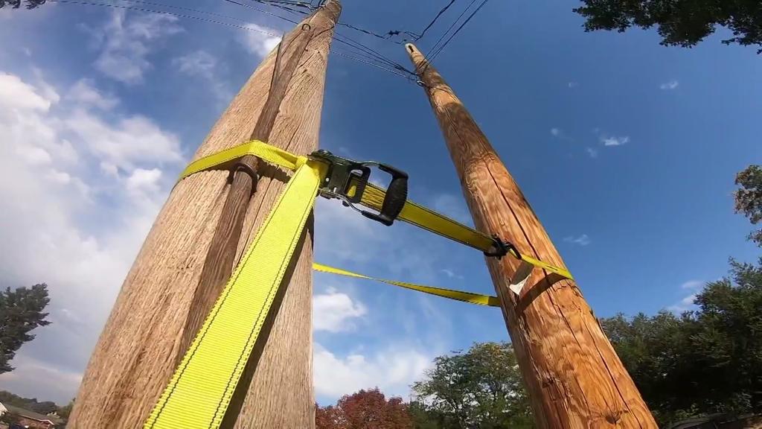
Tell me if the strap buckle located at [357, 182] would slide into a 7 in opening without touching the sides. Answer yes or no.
Yes.
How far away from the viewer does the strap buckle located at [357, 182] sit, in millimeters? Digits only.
831
